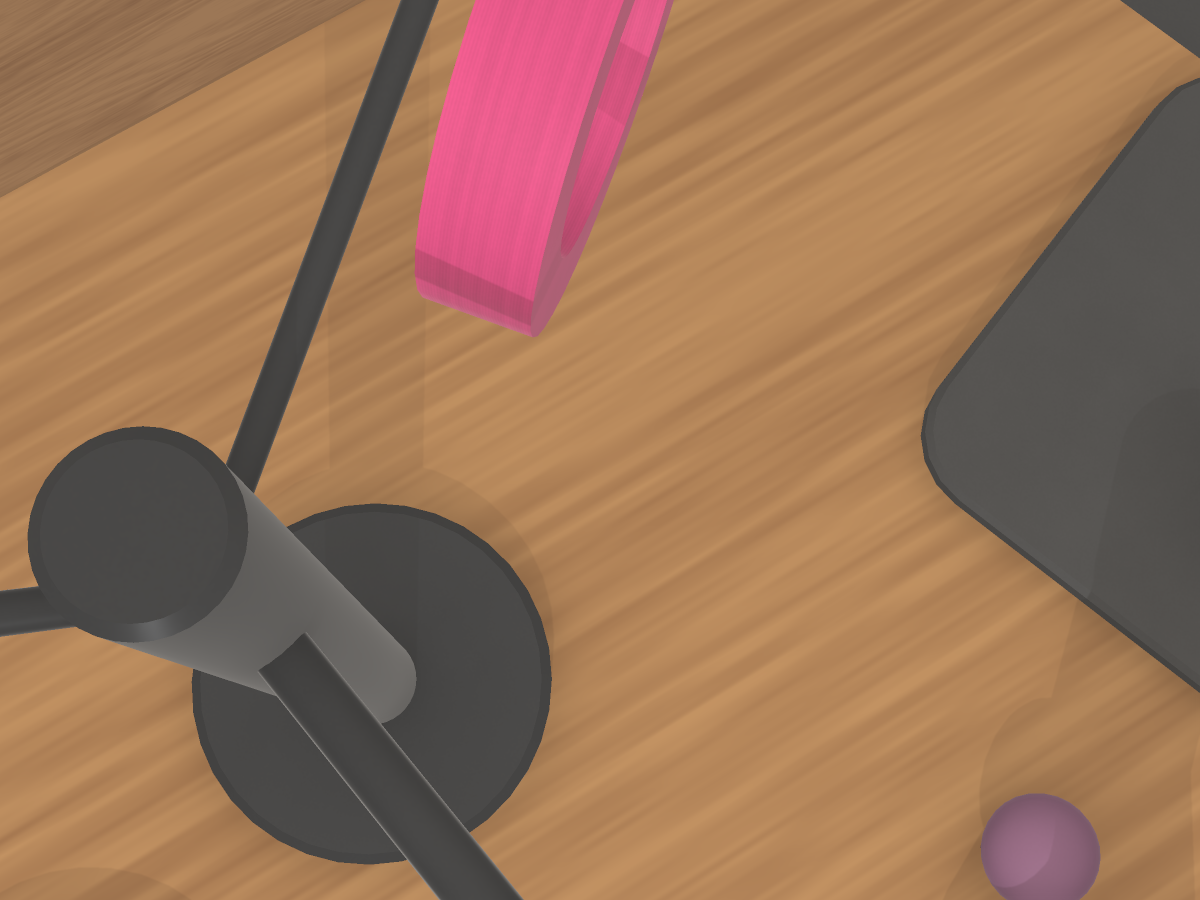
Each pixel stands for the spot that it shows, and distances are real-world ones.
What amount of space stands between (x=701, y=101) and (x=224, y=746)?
248 mm

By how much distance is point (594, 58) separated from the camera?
0.289 m

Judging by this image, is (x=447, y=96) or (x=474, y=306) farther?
(x=474, y=306)

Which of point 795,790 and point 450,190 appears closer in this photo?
point 450,190

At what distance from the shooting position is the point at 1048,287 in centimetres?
52.4

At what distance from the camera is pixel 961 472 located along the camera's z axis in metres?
0.512

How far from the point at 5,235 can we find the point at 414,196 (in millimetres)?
127

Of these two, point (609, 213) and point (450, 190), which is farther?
point (609, 213)

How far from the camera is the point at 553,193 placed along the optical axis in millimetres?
299

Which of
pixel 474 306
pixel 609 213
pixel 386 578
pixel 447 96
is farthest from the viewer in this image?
pixel 609 213

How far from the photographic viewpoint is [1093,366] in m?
0.520

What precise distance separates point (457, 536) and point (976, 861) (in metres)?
0.181

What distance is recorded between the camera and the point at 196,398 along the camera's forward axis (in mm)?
517

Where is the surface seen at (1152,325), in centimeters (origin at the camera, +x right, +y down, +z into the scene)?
(17.1, -3.9, 52.3)

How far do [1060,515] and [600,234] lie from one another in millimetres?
166

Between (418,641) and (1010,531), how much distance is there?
0.180 meters

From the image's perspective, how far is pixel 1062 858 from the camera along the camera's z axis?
1.535ft

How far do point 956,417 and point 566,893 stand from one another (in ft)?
0.604

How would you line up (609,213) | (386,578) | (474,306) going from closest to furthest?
(474,306)
(386,578)
(609,213)

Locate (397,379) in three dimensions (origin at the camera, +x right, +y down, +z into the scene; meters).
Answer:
(-0.062, -0.022, 0.521)

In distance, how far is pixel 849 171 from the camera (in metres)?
0.539

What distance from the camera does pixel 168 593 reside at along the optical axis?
19.7 cm

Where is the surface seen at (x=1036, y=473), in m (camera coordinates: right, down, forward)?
(0.132, 0.007, 0.512)
